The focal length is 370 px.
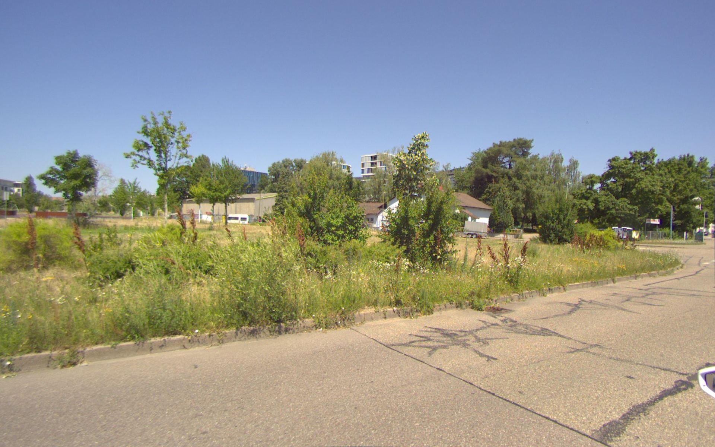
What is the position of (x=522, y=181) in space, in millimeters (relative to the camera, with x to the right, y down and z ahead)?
(31664, -8396, 71653)

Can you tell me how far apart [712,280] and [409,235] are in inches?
392

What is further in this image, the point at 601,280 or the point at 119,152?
the point at 119,152

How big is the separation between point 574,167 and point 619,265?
78601 millimetres

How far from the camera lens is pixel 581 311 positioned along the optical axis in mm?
6896

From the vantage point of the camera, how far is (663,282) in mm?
11026

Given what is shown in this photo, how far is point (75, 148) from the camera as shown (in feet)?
89.2

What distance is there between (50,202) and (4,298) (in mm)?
84134

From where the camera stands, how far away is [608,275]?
1137 cm

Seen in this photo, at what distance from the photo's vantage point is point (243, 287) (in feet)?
17.1

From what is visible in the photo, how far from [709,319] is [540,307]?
268 cm

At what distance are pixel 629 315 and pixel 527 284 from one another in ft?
7.87

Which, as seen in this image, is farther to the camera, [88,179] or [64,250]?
[88,179]

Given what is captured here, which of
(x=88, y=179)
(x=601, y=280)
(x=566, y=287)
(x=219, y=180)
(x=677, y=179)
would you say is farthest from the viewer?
(x=677, y=179)

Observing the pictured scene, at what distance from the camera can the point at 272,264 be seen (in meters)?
5.20

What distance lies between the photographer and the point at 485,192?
78.1 metres

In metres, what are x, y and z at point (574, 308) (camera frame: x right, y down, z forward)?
(4.22, 1.56, 7.22)

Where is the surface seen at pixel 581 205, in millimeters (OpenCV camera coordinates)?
(24497, -2224, 40567)

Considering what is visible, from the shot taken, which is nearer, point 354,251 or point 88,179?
point 354,251

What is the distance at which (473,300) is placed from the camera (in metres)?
7.40

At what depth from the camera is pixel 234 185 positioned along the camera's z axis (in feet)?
129

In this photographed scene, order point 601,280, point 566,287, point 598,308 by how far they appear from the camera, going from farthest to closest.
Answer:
point 601,280 > point 566,287 > point 598,308

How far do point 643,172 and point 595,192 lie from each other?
4.93m
